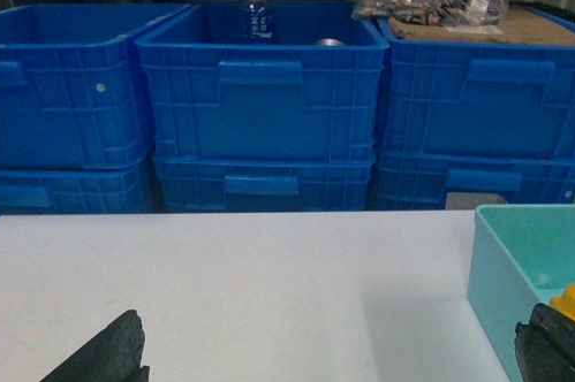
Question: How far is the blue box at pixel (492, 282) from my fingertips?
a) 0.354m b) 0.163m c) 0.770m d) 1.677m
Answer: a

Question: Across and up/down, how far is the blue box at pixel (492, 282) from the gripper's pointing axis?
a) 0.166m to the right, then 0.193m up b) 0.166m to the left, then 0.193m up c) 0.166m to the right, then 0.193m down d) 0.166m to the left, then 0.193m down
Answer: c

